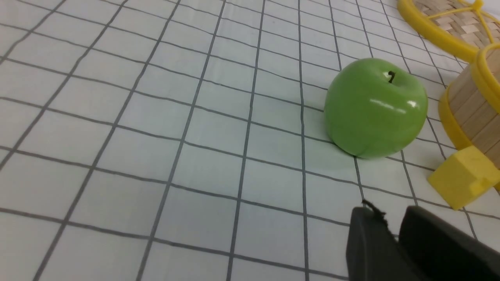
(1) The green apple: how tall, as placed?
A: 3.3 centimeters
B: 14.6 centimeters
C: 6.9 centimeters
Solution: C
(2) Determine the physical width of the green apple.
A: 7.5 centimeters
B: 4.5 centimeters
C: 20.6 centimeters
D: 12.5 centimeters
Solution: A
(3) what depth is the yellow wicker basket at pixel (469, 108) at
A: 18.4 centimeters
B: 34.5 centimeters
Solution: B
